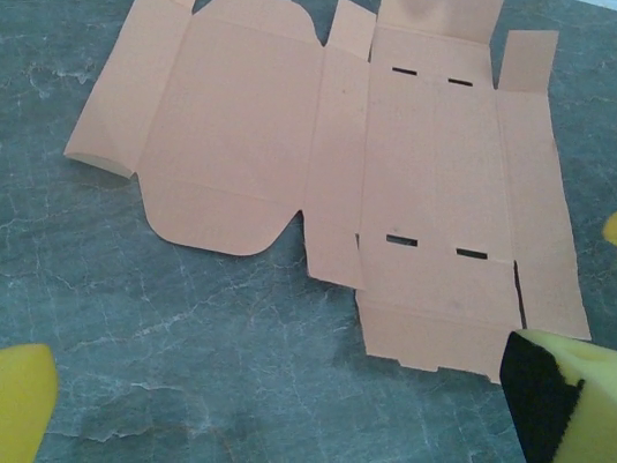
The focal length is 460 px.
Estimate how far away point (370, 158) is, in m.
0.311
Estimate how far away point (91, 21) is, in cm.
31.3
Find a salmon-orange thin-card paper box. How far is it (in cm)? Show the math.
Pixel: (419, 171)
Edges: (124, 26), (572, 240)
Apparent size = √((572 - 124)² + (240 - 26)²) = 496 px
Real size ≈ 34.8 cm
Depth = focal length × real size / apparent size = 460 × 34.8 / 496 = 32.3 cm
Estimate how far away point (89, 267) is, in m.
0.237
